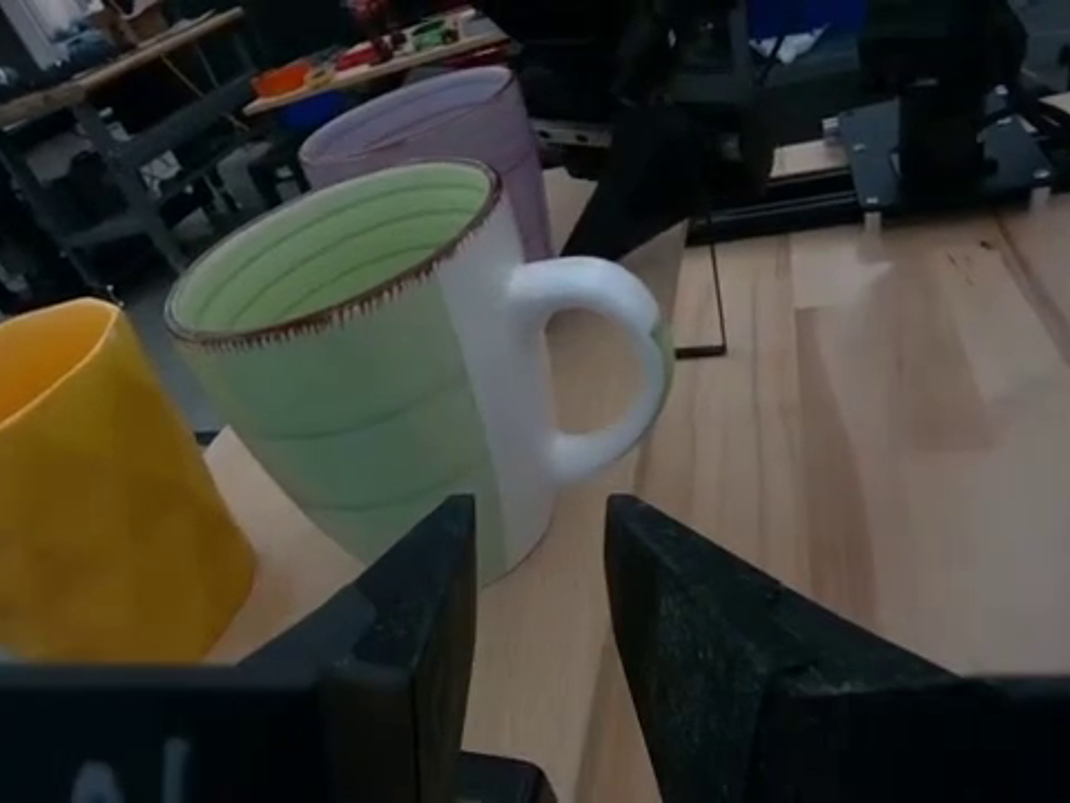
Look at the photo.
Prompt: If the camera were level and pointing due north, would the green mug be toward the west or east?
Response: west

Prompt: Imagine wiping the image blank with a sideways stroke beginning at the right border. Does the green mug vanish ahead of the centre point?
Response: no

